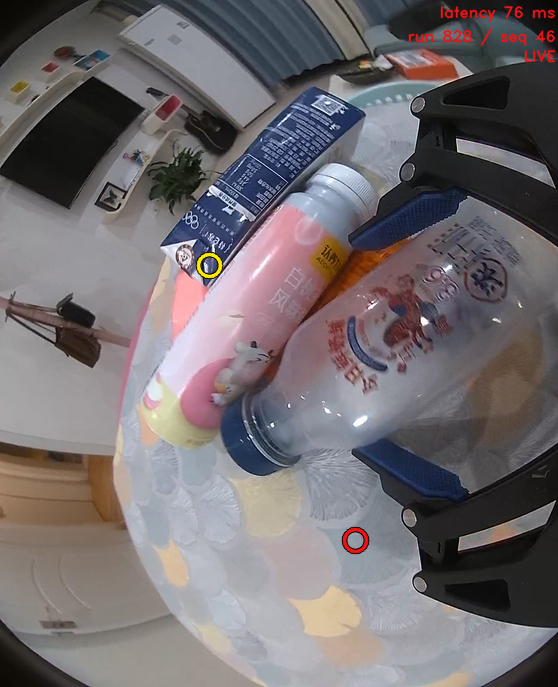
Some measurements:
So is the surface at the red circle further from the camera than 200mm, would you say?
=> no
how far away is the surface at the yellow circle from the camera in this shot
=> Relative to the camera, the surface at the yellow circle sits at a depth of 115mm.
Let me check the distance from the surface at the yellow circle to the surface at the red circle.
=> As the crow flies, the surface at the yellow circle to the surface at the red circle is 157mm.
